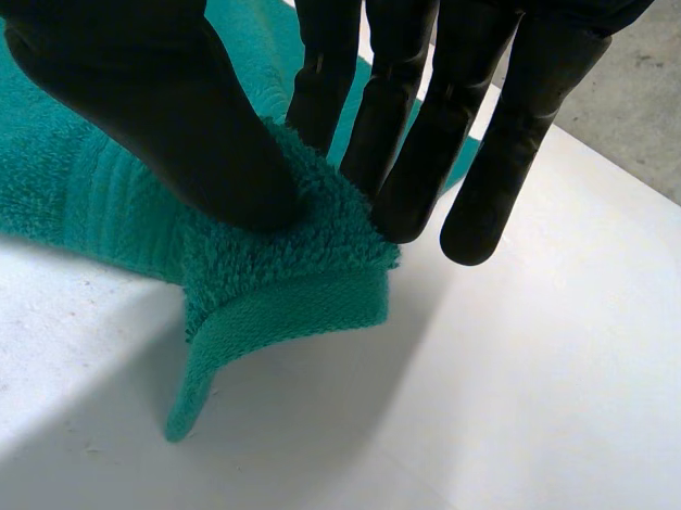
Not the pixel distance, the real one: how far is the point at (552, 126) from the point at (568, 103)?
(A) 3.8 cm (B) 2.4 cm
(A)

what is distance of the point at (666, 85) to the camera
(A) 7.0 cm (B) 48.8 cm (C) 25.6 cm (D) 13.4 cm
(B)

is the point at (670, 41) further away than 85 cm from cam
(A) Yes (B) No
(B)

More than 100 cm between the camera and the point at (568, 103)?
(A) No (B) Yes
(A)

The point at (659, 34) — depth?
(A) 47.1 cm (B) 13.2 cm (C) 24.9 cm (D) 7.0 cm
(A)

